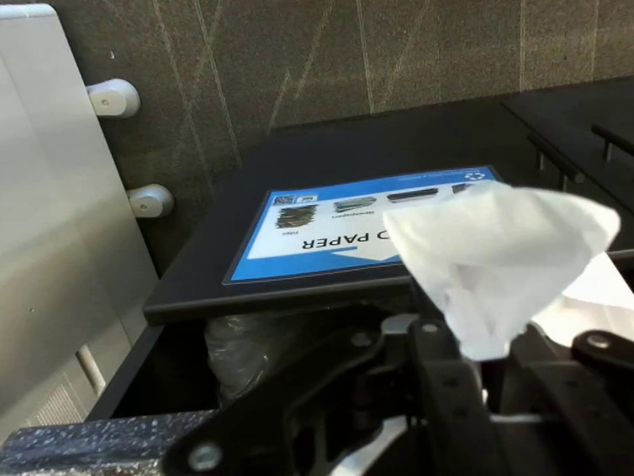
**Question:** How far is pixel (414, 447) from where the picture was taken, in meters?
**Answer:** The depth is 0.086 meters.

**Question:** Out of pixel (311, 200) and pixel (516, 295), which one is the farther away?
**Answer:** Pixel (311, 200).

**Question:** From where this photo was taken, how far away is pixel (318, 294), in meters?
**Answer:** That's 0.423 meters.

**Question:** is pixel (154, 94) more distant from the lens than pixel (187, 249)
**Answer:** yes

